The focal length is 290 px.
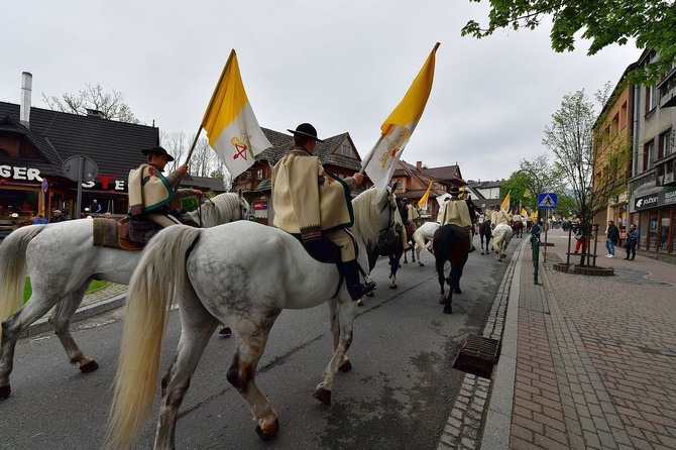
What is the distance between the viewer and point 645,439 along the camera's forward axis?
229 centimetres

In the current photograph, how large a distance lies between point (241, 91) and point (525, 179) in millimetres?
30457

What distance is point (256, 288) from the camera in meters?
2.04

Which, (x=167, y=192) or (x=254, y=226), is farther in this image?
(x=167, y=192)

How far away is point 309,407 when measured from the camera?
2.67 m

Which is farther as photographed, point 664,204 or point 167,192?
point 664,204

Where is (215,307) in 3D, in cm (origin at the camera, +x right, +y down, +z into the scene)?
(-86, 58, 204)

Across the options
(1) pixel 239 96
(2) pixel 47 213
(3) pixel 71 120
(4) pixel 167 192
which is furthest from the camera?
(3) pixel 71 120

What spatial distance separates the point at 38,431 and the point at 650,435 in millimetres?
4822

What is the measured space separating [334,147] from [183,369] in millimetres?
24802

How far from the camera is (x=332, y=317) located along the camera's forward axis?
3279 mm

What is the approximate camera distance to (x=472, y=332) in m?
4.61

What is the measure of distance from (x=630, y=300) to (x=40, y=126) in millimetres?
32518

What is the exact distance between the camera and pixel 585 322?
16.5ft

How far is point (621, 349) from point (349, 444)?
4.14 m

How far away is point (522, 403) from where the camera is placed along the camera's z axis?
2.68 m

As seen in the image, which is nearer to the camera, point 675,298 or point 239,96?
point 239,96

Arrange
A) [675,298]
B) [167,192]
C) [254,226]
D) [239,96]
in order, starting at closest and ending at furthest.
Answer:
[254,226], [167,192], [239,96], [675,298]

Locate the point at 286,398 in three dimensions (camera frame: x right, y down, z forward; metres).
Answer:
(-0.50, 1.66, 2.79)

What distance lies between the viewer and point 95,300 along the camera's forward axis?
5211 millimetres

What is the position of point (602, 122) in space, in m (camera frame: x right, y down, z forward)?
(8.73, -3.37, 9.57)

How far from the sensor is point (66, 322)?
315 cm

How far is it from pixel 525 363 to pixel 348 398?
2205mm
